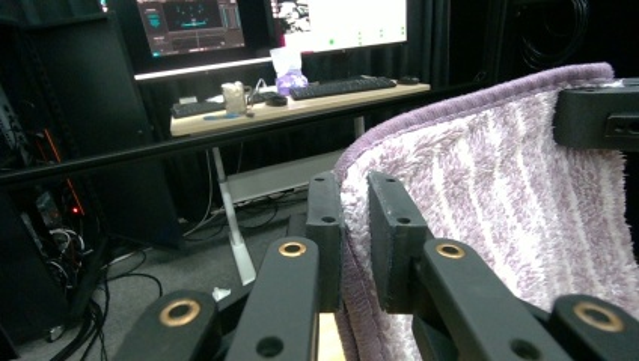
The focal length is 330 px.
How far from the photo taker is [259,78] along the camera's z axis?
152.1cm

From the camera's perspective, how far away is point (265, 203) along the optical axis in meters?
2.119

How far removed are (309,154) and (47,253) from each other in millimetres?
1400

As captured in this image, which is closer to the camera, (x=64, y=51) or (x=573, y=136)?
(x=573, y=136)

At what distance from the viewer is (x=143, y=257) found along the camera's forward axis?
1696mm

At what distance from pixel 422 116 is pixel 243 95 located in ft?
3.582

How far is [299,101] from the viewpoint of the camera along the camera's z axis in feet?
4.216

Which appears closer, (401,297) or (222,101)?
(401,297)

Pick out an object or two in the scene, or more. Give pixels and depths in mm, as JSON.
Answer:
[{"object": "desk", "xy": [302, 106], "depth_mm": 1196}, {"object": "towel", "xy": [490, 196], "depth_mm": 132}]

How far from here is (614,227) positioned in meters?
0.153

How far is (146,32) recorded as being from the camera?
1.224 meters

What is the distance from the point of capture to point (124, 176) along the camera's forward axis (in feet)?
4.839

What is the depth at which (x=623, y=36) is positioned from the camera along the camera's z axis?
0.991 metres

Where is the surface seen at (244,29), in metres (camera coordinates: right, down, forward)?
(-0.320, -0.648, 1.389)

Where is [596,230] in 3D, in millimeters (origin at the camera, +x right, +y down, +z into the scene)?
(129, 23, 152)

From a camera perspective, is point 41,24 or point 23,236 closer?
point 23,236

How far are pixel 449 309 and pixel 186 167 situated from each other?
192.3 cm

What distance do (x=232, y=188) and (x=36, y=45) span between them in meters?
1.033
